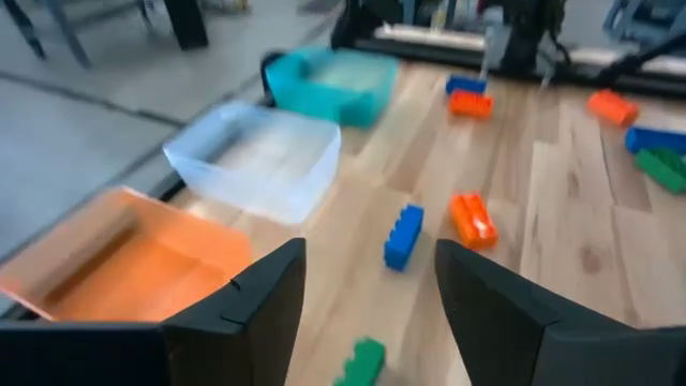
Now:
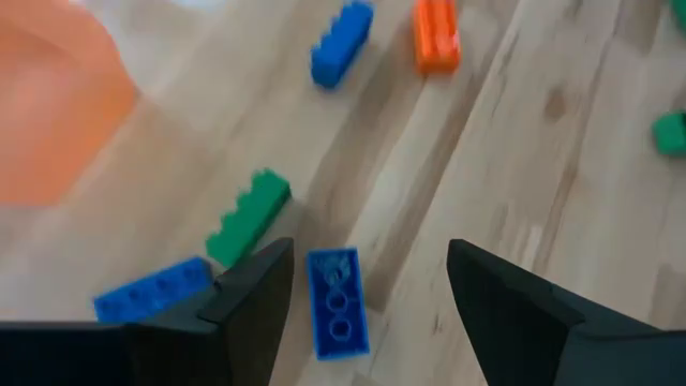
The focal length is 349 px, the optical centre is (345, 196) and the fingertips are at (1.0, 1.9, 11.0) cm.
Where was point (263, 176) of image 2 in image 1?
[364, 343]
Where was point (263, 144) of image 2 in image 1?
[355, 319]
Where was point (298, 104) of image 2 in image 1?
[376, 286]
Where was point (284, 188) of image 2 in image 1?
[382, 353]
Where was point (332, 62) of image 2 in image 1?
[400, 251]
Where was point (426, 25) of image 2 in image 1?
[464, 216]
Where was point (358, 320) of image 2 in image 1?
out of view
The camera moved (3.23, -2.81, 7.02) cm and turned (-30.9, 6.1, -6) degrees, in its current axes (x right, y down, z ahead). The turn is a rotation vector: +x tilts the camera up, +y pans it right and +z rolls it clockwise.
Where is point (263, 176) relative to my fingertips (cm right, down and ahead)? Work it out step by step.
Match in image 1: (364, 343)
Lens distortion: small
Corrected for the turn = (364, 343) rotated by (30.9, -6.1, 6) degrees = (321, 146)
Disparity in x = 321 − 263 = 58 px
Pixels from centre = 321 − 345 = -24 px
Depth = (focal length × move right − pixels from centre × move ahead) / disparity = (349 × 3.23 − (-24) × 7.02) / 58 = (1127.27 − (-168.48)) / 58 = 1295.75 / 58 = 22.3 cm
Right of the camera = (x − centre x) × depth / focal length = (263 − 345) × 22.3 / 349 = -5.2 cm
Down from the camera = (y − centre y) × depth / focal length = (176 − 196) × 22.3 / 349 = -1.3 cm
Offset = (right, down, depth) − fingertips = (-5.2, -1.3, 22.3) − (1.0, 1.9, 11.0) = (-6.2, -3.2, 11.3) cm
Between the fingers? no
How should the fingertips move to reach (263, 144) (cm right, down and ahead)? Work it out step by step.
Match in image 1: (355, 319)
Lens distortion: small
Corrected for the turn = (355, 319) rotated by (30.9, -6.1, 6) degrees = (315, 124)
Disparity in x = 315 − 263 = 52 px
Pixels from centre = 315 − 345 = -30 px
Depth = (focal length × move right − pixels from centre × move ahead) / disparity = (349 × 3.23 − (-30) × 7.02) / 52 = (1127.27 − (-210.6)) / 52 = 1337.87 / 52 = 25.7 cm
Right of the camera = (x − centre x) × depth / focal length = (263 − 345) × 25.7 / 349 = -6.0 cm
Down from the camera = (y − centre y) × depth / focal length = (144 − 196) × 25.7 / 349 = -3.8 cm
Offset = (right, down, depth) − fingertips = (-6.0, -3.8, 25.7) − (1.0, 1.9, 11.0) = (-7.0, -5.7, 14.7) cm
Between the fingers? no
